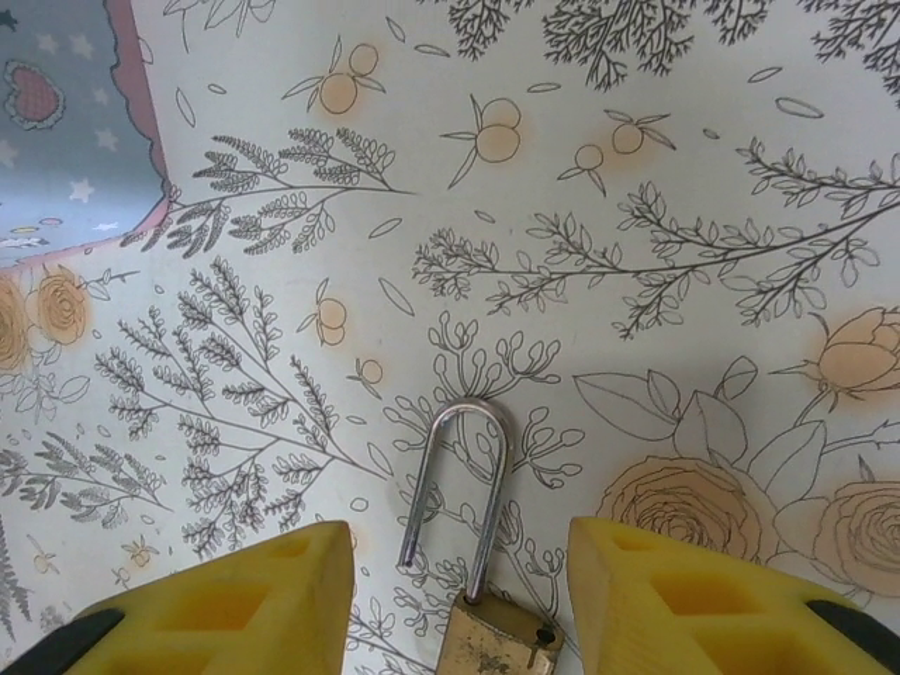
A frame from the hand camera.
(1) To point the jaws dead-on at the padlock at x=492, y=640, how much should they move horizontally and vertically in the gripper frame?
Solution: You'd move 9 millimeters to the right and 58 millimeters down.
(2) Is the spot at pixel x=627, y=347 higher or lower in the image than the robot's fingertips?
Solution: In the image, the spot at pixel x=627, y=347 appears higher than the robot's fingertips.
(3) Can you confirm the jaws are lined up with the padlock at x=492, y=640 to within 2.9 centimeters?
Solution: No.
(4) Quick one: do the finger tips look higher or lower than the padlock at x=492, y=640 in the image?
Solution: The finger tips are higher in the image.
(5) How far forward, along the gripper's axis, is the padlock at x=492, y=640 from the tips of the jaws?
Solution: 24 millimeters along the approach axis.
